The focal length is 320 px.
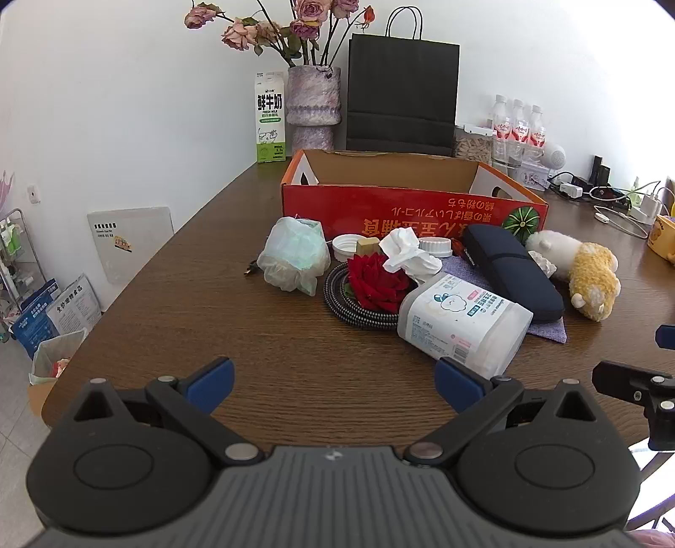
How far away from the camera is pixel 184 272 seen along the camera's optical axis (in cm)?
31.0

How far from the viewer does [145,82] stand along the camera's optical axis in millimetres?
688

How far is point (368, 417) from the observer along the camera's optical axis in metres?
0.180

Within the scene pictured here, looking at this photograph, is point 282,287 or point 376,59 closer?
point 282,287

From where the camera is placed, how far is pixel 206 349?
223 millimetres

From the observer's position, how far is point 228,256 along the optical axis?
0.340 m

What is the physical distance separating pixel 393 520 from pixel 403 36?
87.7 centimetres

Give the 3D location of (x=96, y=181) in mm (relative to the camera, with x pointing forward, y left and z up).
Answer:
(869, 876, 369)

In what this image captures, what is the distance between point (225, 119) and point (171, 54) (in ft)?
0.961

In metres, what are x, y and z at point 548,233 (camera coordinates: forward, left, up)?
(0.302, -0.247, 0.056)

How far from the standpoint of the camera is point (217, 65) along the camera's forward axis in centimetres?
67.5

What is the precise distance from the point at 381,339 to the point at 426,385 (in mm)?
53

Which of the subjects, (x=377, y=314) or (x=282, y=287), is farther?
(x=282, y=287)

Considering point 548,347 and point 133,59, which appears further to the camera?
point 133,59

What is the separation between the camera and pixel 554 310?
0.755ft

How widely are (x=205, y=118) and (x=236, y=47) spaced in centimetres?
32.3

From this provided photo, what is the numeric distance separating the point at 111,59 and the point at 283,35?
24.96 inches

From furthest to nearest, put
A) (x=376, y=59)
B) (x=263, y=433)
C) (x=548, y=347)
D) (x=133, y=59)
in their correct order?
(x=133, y=59) → (x=376, y=59) → (x=548, y=347) → (x=263, y=433)

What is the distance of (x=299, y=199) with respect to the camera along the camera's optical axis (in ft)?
1.060

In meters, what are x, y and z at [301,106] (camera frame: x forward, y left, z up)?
(0.641, 0.077, 0.403)

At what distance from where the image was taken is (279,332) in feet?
0.791

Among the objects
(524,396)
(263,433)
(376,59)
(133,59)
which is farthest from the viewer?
(133,59)

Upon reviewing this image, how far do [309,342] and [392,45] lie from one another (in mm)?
691
